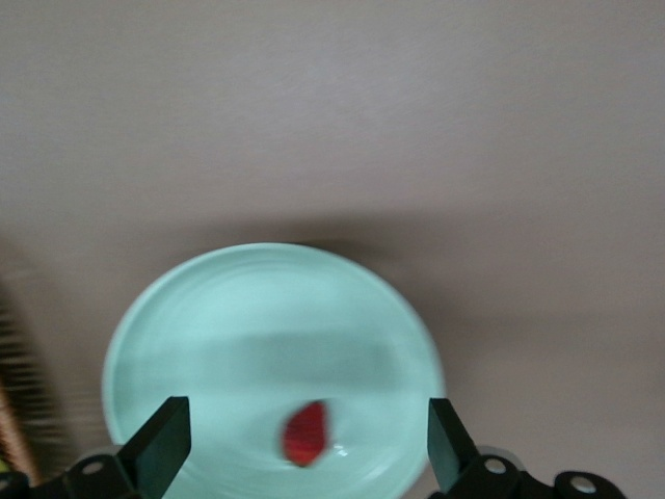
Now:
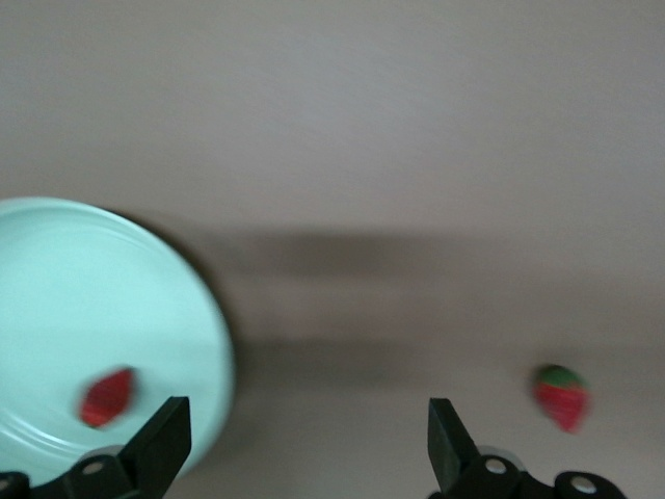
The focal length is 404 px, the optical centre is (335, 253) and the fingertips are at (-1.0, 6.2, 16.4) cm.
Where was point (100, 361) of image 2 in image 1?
[286, 398]
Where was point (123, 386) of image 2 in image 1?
[319, 421]
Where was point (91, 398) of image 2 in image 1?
[292, 440]
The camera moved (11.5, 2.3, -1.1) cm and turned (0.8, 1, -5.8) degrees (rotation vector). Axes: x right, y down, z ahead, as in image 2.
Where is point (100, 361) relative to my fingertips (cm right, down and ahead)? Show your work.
Match in image 1: (286, 398)
Lens distortion: small
Without the rotation = (286, 398) rotated by (-0.8, -1, 5.8) degrees = (264, 399)
Parallax in x = 264 − 100 = 164 px
Pixels from centre = 264 − 335 = -71 px
Depth = (focal length × move right − pixels from centre × move ahead) / parallax = (404 × 11.5 − (-71) × (-1.1)) / 164 = (4646 − 78.1) / 164 = 4567.9 / 164 = 27.9 cm
Right of the camera ≈ -16.4 cm
Down from the camera ≈ 7.5 cm
From the fingertips = (right, down, depth) − fingertips = (-16.4, 7.5, 27.9) − (-1.0, 6.2, 16.4) = (-15.4, 1.3, 11.5) cm
Between the fingers? no
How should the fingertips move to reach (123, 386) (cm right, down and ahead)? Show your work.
Match in image 1: (319, 421)
Lens distortion: small
Without the rotation = (319, 421) rotated by (-0.8, -1, 5.8) degrees = (295, 425)
Parallax in x = 295 − 123 = 172 px
Pixels from centre = 295 − 335 = -40 px
Depth = (focal length × move right − pixels from centre × move ahead) / parallax = (404 × 11.5 − (-40) × (-1.1)) / 172 = (4646 − 44) / 172 = 4602 / 172 = 26.8 cm
Right of the camera ≈ -14.3 cm
Down from the camera ≈ 8.9 cm
From the fingertips = (right, down, depth) − fingertips = (-14.3, 8.9, 26.8) − (-1.0, 6.2, 16.4) = (-13.3, 2.7, 10.4) cm
Between the fingers? no
